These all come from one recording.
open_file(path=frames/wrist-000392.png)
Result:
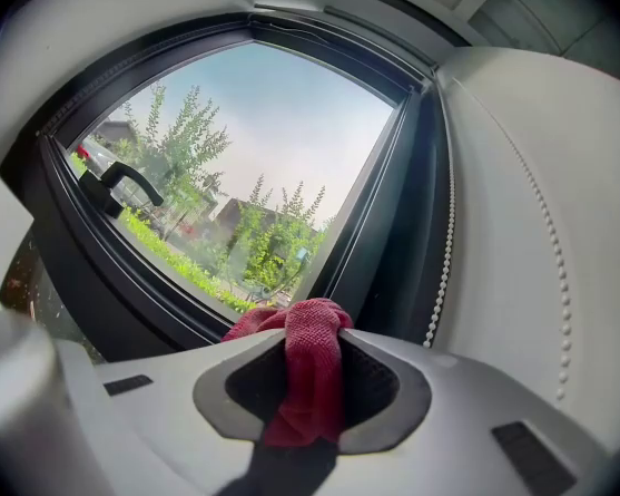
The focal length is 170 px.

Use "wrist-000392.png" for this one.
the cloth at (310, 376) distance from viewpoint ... 7.5 centimeters
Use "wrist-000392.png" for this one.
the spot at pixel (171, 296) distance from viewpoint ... 11.6 centimeters
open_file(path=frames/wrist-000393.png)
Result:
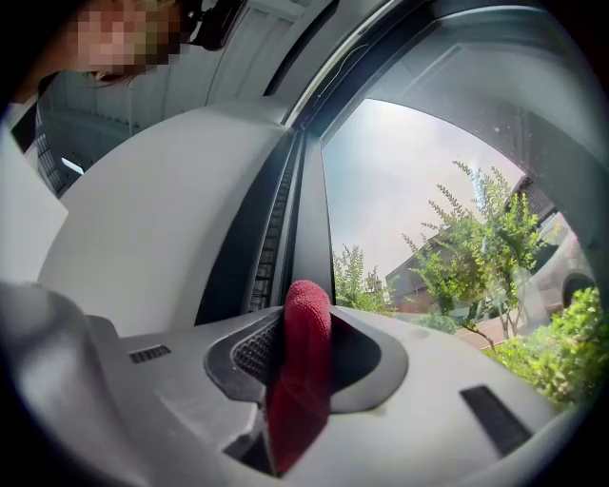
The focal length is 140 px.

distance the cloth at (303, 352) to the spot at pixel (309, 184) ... 22.9 centimeters
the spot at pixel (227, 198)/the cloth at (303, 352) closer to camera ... the cloth at (303, 352)
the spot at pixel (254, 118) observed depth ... 36.5 centimeters
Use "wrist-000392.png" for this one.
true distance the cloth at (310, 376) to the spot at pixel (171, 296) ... 12.6 centimeters
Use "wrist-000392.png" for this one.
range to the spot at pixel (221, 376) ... 4.9 centimeters
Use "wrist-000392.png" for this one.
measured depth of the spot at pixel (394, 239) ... 15.4 centimeters
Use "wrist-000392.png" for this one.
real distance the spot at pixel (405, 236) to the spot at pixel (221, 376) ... 17.0 centimeters
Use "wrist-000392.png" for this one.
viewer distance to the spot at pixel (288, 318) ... 9.3 centimeters
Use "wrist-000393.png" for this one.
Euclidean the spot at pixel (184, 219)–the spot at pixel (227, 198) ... 6.7 centimeters
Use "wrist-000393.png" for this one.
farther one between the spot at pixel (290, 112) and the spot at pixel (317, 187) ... the spot at pixel (290, 112)
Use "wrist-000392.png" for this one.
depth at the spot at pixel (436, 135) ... 19.9 centimeters
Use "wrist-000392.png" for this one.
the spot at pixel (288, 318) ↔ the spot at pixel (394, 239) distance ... 12.4 centimeters
